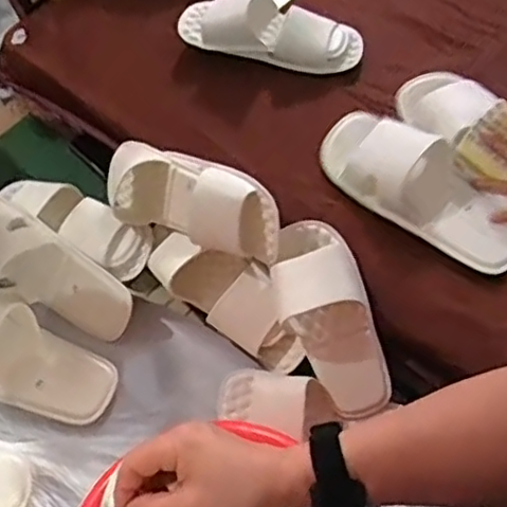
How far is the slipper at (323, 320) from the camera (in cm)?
81.3
